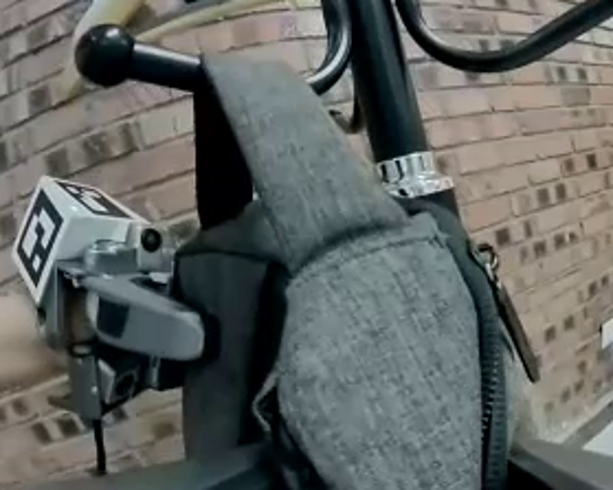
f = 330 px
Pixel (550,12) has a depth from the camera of 607 mm.
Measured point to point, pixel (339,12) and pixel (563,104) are 805 mm apart.
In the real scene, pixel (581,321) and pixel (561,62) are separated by 719 mm, point to point.
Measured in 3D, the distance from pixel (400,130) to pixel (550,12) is 892 mm.
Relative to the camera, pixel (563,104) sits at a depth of 630 mm.
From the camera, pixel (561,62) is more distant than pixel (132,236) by 365 mm.
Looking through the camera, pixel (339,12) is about 154 mm away.
